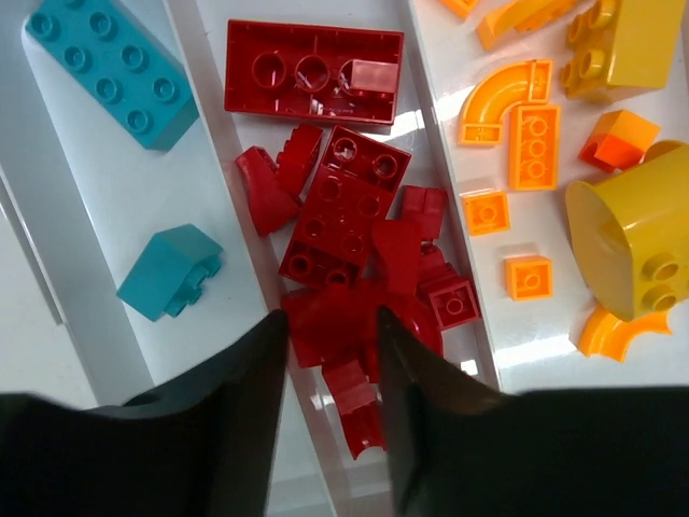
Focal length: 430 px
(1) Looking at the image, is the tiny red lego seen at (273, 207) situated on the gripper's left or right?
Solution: left
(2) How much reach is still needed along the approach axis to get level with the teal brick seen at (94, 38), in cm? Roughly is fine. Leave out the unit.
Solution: 9
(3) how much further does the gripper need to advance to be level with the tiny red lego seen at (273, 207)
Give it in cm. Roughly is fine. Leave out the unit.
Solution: 4
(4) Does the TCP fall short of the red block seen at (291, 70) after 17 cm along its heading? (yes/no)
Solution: no
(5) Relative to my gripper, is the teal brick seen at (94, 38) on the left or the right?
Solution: left
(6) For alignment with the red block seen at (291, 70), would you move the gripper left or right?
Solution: left
